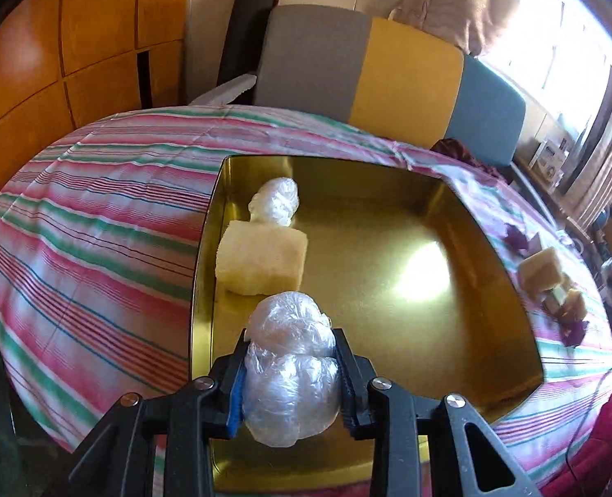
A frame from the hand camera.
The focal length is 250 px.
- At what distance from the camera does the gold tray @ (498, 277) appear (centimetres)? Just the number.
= 20.0
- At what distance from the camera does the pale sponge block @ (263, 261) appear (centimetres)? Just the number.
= 17.5
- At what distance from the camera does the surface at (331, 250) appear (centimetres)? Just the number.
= 23.8
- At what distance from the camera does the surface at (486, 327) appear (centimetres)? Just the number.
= 20.6
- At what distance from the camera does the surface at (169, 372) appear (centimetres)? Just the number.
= 14.2
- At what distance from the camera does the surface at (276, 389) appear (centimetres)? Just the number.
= 8.1
